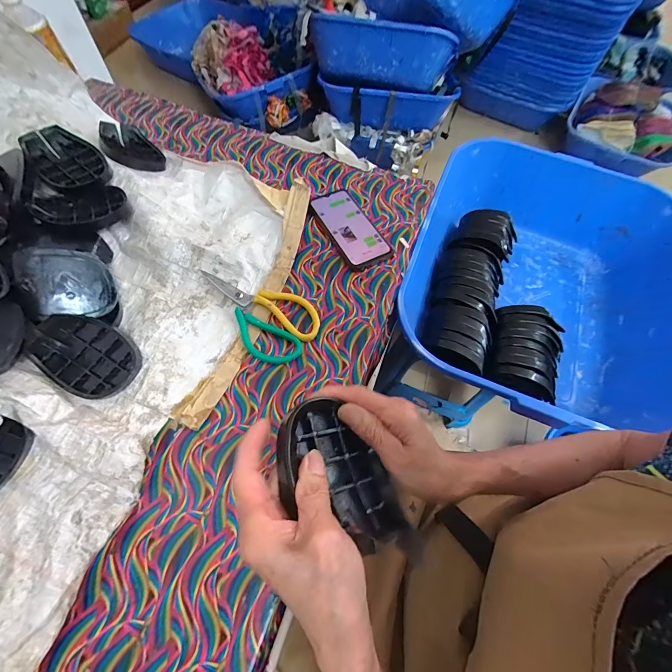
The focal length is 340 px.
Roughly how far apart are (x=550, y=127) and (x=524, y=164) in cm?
175.4

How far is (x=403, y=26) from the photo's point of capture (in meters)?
1.365

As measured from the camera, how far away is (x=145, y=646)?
31.7cm

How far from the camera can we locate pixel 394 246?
0.546 m

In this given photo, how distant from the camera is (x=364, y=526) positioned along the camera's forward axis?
26.0cm

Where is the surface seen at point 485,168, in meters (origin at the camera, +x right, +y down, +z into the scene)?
(0.362, -0.406, 0.822)

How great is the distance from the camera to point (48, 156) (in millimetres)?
508

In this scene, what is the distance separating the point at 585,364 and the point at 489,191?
467mm

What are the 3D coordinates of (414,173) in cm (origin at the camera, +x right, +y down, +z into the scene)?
(40.8, -84.5, 176.2)

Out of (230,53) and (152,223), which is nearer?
(152,223)

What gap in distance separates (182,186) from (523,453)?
61.5 centimetres

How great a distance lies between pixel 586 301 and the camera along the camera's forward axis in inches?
31.70

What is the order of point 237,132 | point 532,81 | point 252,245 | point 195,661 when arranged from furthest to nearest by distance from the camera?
point 532,81 → point 237,132 → point 252,245 → point 195,661

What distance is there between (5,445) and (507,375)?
717mm

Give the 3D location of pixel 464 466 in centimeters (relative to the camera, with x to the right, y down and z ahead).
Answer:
(11.3, 11.5, 29.9)

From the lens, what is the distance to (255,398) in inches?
16.76

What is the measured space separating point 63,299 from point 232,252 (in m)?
0.218

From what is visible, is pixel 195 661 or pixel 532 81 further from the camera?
pixel 532 81

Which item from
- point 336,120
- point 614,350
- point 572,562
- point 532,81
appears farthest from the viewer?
point 532,81

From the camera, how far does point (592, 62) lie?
6.462 feet

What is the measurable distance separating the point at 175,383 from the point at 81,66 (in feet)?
2.533

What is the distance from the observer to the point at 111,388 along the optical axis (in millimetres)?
417

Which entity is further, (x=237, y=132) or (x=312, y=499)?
(x=237, y=132)
